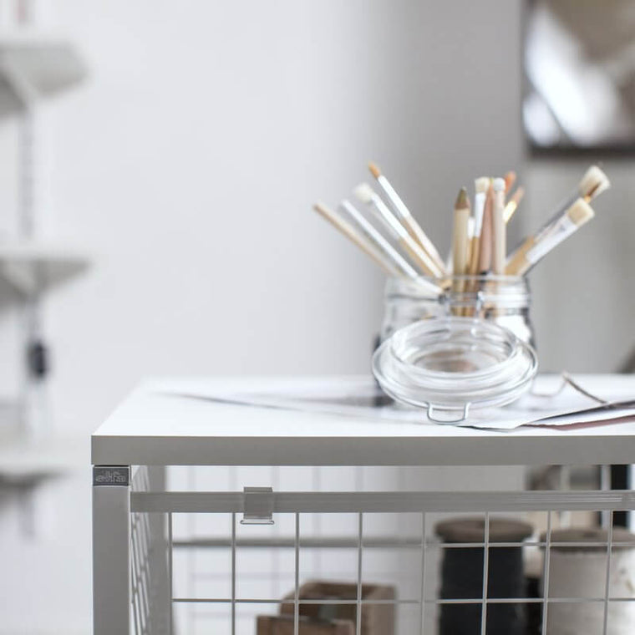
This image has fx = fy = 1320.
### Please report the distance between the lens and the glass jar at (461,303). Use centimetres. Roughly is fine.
About 91 centimetres.

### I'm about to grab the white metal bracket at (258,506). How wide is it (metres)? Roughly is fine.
Maybe 0.02 metres.

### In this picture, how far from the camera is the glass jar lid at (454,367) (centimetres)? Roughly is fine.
Estimated at 89 centimetres.

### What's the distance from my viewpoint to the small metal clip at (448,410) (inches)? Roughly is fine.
Around 33 inches.

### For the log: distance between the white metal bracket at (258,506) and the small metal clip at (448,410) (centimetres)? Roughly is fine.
I'd say 14 centimetres.

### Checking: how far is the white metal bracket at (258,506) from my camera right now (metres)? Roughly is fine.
That's 0.76 metres.

